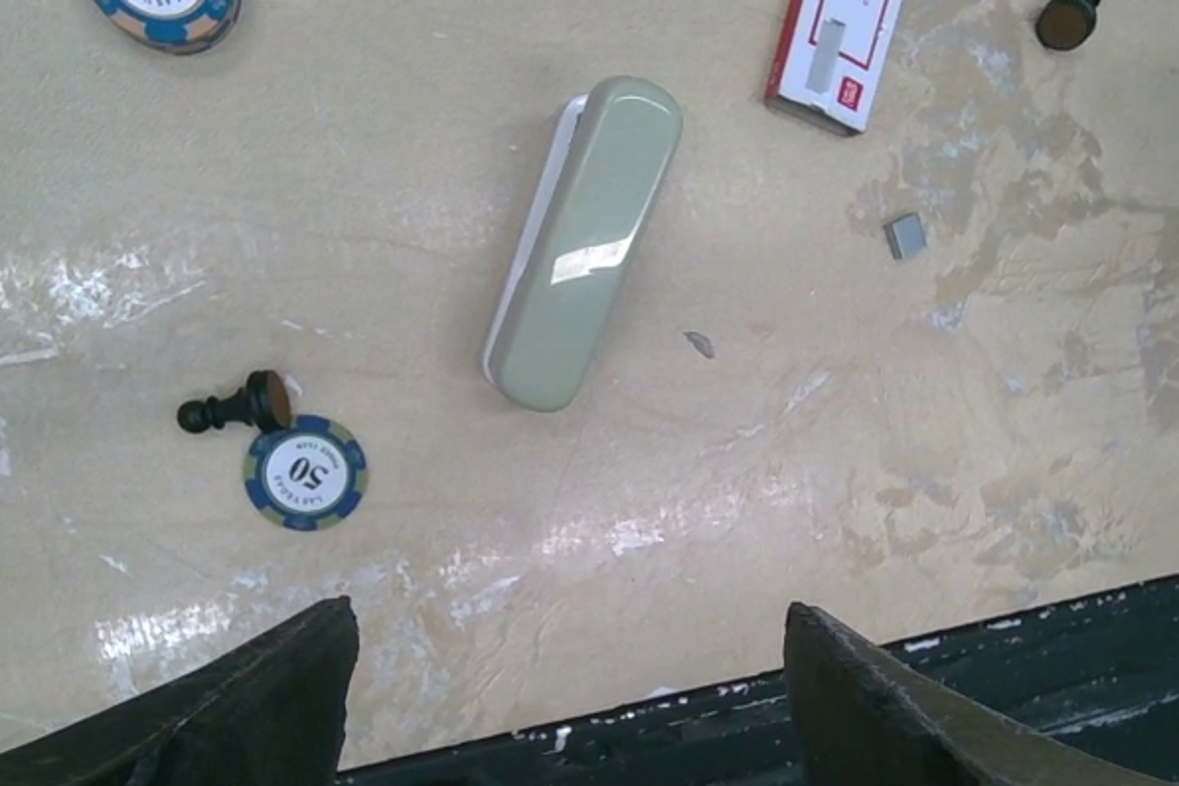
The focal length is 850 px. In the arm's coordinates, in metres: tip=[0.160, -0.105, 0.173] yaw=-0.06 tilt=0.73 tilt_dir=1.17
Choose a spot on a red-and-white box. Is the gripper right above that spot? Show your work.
Red-and-white box: pixel (844, 54)
Where the gripper would land: (454, 476)
Error right in the picture ≈ 0.140 m
Error up in the picture ≈ 0.152 m
Picture right, in the arm's axes = (cos(yaw), sin(yaw)) = (cos(-0.06), sin(-0.06)) = (0.998, -0.060)
Picture up, in the arm's axes = (-sin(yaw), cos(yaw)) = (0.060, 0.998)
Move = error right · picture right + error up · picture up = 0.140 · (0.998, -0.060) + 0.152 · (0.060, 0.998) = (0.149, 0.143) m
Goal = tip + move = (0.160, -0.105) + (0.149, 0.143) = (0.309, 0.038) m
Length of the move = √(0.149² + 0.143²) = 0.207 m
Lined up (within 0.02 m)? 0.207 ≥ 0.02, so no
